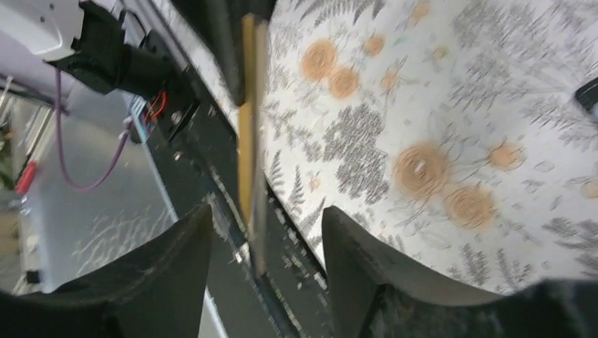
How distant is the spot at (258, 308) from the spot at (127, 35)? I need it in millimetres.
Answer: ~528 millimetres
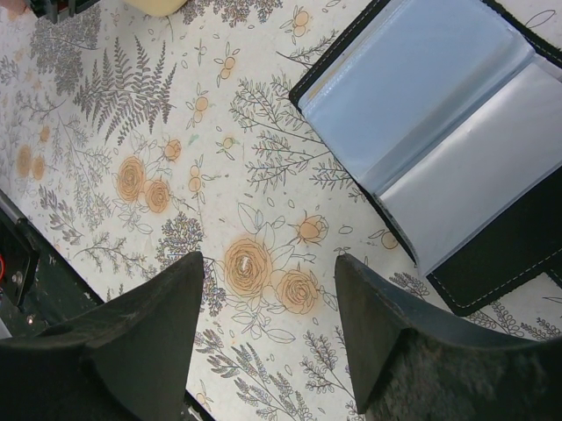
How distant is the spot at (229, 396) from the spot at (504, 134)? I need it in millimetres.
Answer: ~223 millimetres
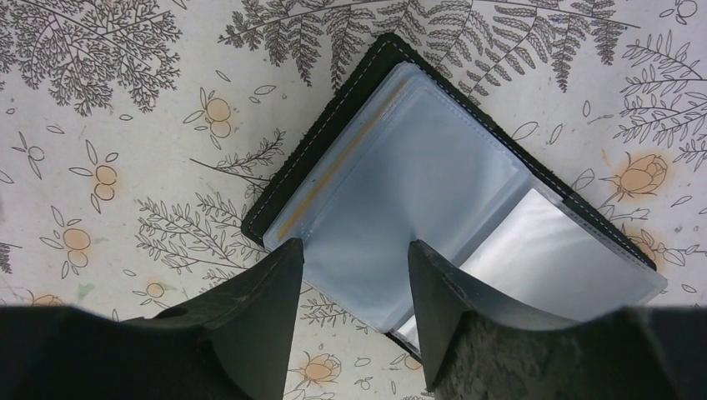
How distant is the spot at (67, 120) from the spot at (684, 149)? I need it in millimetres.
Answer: ~262 millimetres
